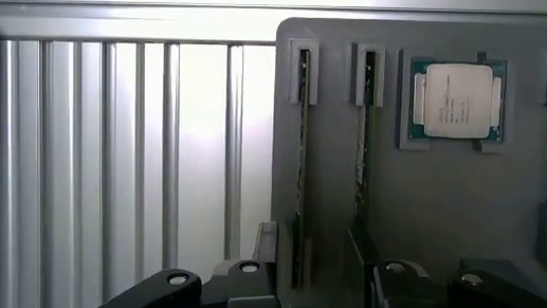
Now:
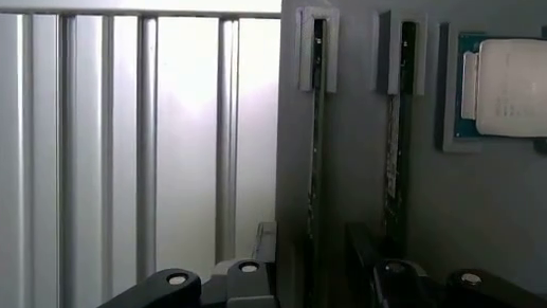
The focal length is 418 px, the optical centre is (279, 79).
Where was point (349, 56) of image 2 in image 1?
[328, 76]
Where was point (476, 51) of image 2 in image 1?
[424, 72]
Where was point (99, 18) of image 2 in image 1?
[134, 45]
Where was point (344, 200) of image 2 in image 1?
[324, 187]
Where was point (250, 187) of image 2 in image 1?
[251, 177]
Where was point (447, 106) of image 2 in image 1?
[402, 114]
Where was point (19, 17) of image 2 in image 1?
[70, 44]
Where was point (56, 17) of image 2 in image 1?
[100, 44]
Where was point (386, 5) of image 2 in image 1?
[356, 37]
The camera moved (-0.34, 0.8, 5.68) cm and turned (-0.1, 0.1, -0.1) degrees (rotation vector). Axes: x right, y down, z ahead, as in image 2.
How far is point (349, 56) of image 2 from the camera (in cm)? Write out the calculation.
Same point in image 1: (328, 76)
Lens distortion: small
Without the rotation = (328, 76) rotated by (0.1, -0.1, 0.1) degrees = (327, 75)
Shift in x = 327 - 349 = -22 px
Pixels from centre = 327 - 279 = 48 px
Depth = (focal length * move right - pixels from centre * move ahead) / shift = (418 * (-0.34) - 48 * 5.68) / (-22) = (-142.12 - 272.64) / (-22) = -414.76 / (-22) = 18.9 cm
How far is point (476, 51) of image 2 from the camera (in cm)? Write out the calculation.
Same point in image 1: (424, 72)
Lens distortion: small
Without the rotation = (424, 72) rotated by (0.1, -0.1, 0.1) degrees = (423, 72)
Shift in x = 423 - 476 = -53 px
Pixels from centre = 423 - 279 = 144 px
Depth = (focal length * move right - pixels from centre * move ahead) / shift = (418 * (-0.34) - 144 * 5.68) / (-53) = (-142.12 - 817.92) / (-53) = -960.04 / (-53) = 18.1 cm
